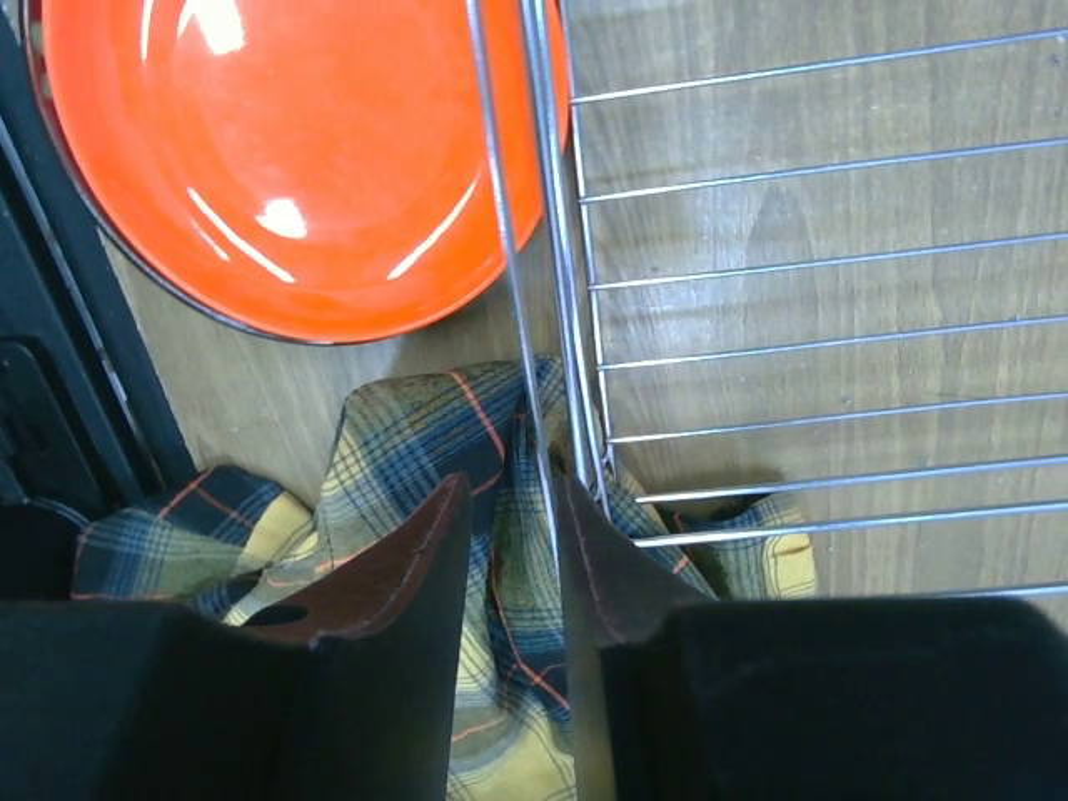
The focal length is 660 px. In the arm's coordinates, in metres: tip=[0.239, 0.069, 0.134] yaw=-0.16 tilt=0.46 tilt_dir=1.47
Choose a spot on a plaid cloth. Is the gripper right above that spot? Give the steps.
Plaid cloth: pixel (227, 543)
Where the gripper would land: (525, 377)
Error right in the picture ~ -0.134 m
Error up in the picture ~ -0.092 m
Picture right, in the arm's axes = (cos(yaw), sin(yaw)) = (cos(-0.16), sin(-0.16)) = (0.987, -0.159)
Picture up, in the arm's axes = (-sin(yaw), cos(yaw)) = (0.159, 0.987)
Move = error right * picture right + error up * picture up = -0.134 * (0.987, -0.159) + (-0.092) * (0.159, 0.987) = (-0.147, -0.069) m
New position = tip + move = (0.239, 0.069) + (-0.147, -0.069) = (0.092, 0.000) m
Length of the move = sqrt((-0.147)**2 + (-0.069)**2) = 0.162 m
Lined up (within 0.02 m)? 0.162 >= 0.02, so no
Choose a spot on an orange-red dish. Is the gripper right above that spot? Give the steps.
Orange-red dish: pixel (284, 151)
Where the gripper would land: (525, 377)
Error right in the picture ~ -0.078 m
Error up in the picture ~ 0.069 m
Picture right, in the arm's axes = (cos(yaw), sin(yaw)) = (cos(-0.16), sin(-0.16)) = (0.987, -0.159)
Picture up, in the arm's axes = (-sin(yaw), cos(yaw)) = (0.159, 0.987)
Move = error right * picture right + error up * picture up = -0.078 * (0.987, -0.159) + 0.069 * (0.159, 0.987) = (-0.066, 0.081) m
New position = tip + move = (0.239, 0.069) + (-0.066, 0.081) = (0.173, 0.150) m
Length of the move = sqrt((-0.066)**2 + 0.081**2) = 0.104 m
Lined up (within 0.02 m)? 0.104 >= 0.02, so no
